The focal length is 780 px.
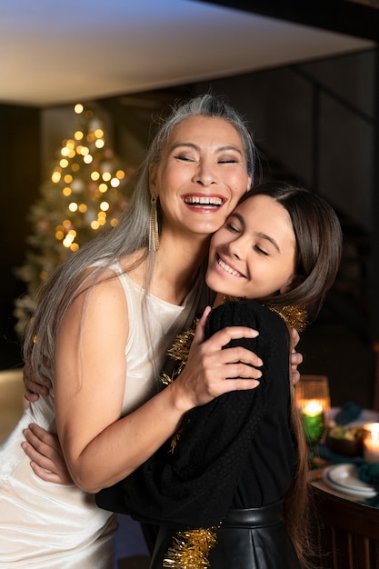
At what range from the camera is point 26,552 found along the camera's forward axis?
67.1 inches

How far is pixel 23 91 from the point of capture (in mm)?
7629

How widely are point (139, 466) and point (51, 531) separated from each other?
416 mm

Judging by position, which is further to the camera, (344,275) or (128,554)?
(344,275)

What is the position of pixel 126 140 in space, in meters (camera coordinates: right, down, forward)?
(-0.78, -1.78, 9.61)

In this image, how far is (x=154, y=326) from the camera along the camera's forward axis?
167 centimetres

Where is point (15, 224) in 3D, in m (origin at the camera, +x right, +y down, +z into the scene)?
(-1.89, -0.66, 8.47)

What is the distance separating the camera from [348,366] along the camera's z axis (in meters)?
7.80

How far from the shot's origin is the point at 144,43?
17.0ft

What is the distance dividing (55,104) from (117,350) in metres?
7.61

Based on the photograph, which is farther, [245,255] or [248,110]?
[248,110]

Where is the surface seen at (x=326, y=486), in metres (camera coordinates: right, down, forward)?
(0.39, 0.57, 2.20)

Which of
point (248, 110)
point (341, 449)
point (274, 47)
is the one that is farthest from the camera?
point (248, 110)

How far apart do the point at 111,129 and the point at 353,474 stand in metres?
7.79

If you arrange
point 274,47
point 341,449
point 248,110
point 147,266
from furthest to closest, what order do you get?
point 248,110, point 274,47, point 341,449, point 147,266

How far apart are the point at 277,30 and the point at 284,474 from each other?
12.5 ft

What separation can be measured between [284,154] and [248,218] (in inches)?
375

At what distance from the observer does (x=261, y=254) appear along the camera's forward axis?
5.10 ft

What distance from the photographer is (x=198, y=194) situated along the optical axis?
1647 millimetres

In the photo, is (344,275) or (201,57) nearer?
(201,57)

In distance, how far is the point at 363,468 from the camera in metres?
2.21

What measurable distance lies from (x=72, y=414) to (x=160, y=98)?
832cm

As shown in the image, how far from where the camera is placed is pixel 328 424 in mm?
2684
